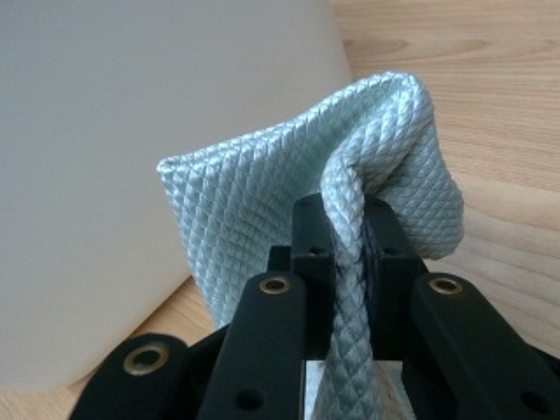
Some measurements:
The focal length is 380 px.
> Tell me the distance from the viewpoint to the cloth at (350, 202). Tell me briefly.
The cloth at (350, 202) sits 9.1 centimetres from the camera.
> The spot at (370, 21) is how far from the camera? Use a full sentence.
The camera is separated from the spot at (370, 21) by 27.4 centimetres.
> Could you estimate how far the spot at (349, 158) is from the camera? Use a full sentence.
Relative to the camera, the spot at (349, 158) sits at a depth of 9.5 centimetres.
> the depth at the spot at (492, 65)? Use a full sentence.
From the lens, the spot at (492, 65) is about 20.4 centimetres away.
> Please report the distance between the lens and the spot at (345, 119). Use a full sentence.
The image puts the spot at (345, 119) at a depth of 9.9 centimetres.
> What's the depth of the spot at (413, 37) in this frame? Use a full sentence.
Relative to the camera, the spot at (413, 37) sits at a depth of 24.5 centimetres.
